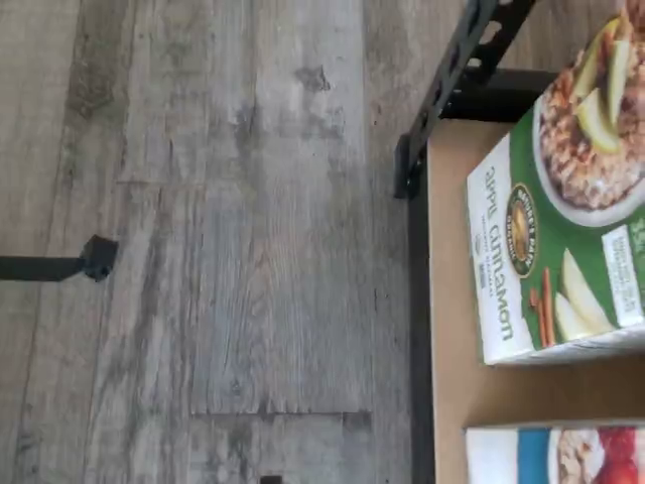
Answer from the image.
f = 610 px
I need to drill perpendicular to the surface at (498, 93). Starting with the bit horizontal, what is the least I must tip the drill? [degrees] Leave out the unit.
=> 4
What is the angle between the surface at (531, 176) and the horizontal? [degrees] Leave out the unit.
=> 87
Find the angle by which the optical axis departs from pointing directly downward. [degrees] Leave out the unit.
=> 18
